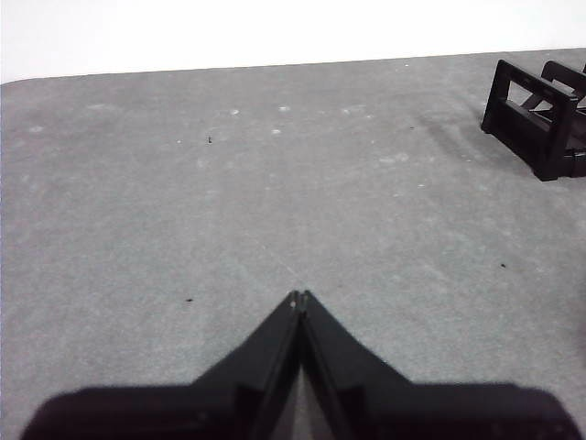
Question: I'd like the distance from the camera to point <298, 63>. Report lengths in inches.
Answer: 28.1

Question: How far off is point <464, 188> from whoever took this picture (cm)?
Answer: 38.2

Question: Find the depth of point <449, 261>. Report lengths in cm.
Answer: 30.2

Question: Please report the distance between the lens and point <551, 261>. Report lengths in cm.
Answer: 29.9

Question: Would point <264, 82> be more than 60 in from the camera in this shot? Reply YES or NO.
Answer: NO

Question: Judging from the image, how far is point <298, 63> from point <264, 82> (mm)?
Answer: 113

